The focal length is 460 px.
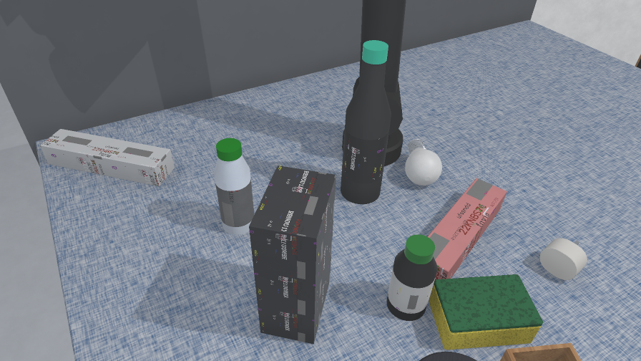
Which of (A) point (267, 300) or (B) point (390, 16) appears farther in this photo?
(B) point (390, 16)

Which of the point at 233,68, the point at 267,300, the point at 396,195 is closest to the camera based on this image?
the point at 267,300

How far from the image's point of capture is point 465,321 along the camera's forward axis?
0.48 meters

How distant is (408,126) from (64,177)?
1.880ft

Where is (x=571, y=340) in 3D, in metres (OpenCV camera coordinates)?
(0.280, 0.179, 0.517)

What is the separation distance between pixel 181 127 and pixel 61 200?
0.23m

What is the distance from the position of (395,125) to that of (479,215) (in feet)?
0.59

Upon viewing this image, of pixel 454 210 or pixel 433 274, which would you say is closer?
pixel 433 274

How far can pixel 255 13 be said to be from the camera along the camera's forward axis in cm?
84.3

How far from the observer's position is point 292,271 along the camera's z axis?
1.414 feet

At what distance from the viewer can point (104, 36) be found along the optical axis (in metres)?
0.74

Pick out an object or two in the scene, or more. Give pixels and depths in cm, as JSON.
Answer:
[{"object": "bottle", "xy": [366, 129], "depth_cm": 59.2}, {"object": "box", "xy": [293, 251], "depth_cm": 41.3}]

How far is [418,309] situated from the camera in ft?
1.70

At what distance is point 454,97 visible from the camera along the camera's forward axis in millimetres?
921

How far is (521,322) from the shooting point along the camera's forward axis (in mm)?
486

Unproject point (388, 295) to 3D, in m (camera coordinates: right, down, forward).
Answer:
(0.079, 0.133, 0.534)

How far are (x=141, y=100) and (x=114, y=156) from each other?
17.8 centimetres

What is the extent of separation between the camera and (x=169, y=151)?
2.318 feet
